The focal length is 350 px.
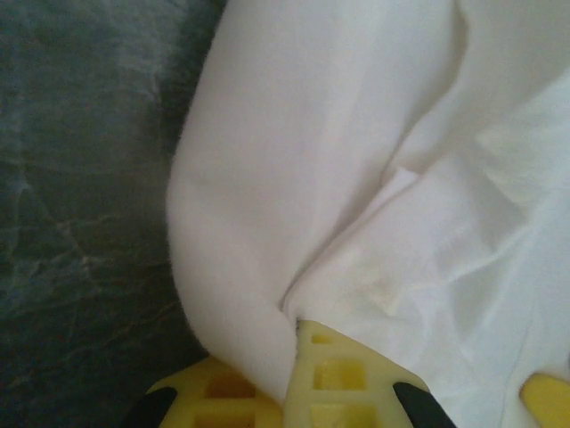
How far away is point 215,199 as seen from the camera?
7.3 centimetres

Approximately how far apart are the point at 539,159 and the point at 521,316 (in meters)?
0.076

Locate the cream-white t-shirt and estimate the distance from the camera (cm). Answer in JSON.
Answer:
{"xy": [356, 178], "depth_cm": 9.3}

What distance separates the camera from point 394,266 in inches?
4.16

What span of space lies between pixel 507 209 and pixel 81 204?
0.142 meters

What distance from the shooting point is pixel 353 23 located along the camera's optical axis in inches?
3.15

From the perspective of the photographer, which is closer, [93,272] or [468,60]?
[93,272]

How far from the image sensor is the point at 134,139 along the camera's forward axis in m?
0.065

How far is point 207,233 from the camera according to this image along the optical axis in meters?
0.071

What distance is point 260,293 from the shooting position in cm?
7.8

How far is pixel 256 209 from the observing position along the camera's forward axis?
0.079 m

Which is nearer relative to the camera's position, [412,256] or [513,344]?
[412,256]

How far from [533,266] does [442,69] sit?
112mm

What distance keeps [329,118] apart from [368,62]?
18mm

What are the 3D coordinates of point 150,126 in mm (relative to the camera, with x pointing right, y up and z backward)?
(-25, 17, -65)

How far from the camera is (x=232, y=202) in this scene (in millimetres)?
75

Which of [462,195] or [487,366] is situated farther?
[487,366]

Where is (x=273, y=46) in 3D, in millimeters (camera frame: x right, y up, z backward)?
(-1, 35, -72)
